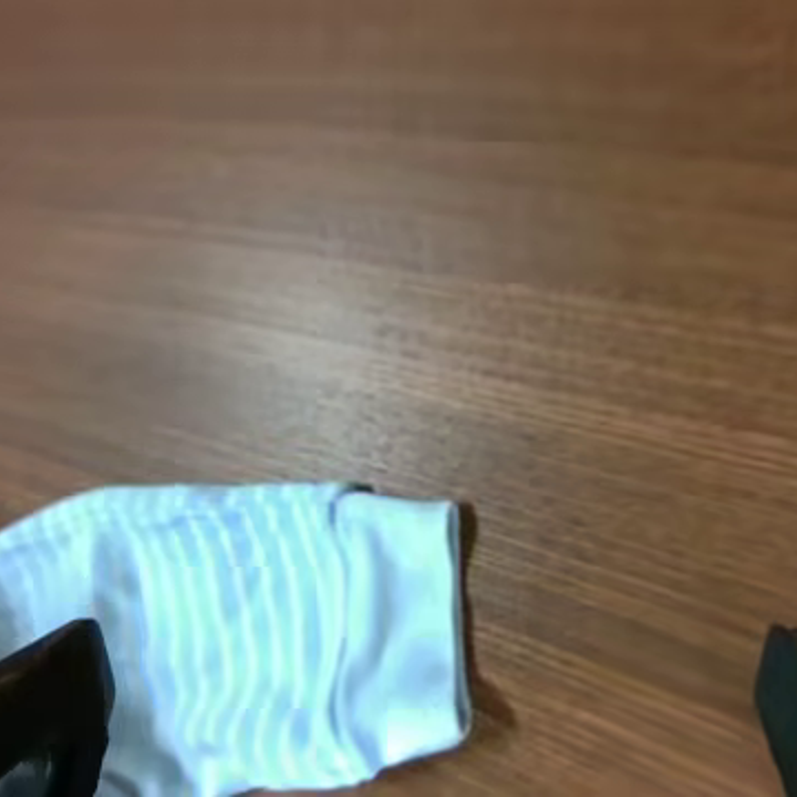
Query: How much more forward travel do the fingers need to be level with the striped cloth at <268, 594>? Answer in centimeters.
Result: about 10.3 cm
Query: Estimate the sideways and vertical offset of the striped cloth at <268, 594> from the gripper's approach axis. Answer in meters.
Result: left: 0.057 m / down: 0.076 m
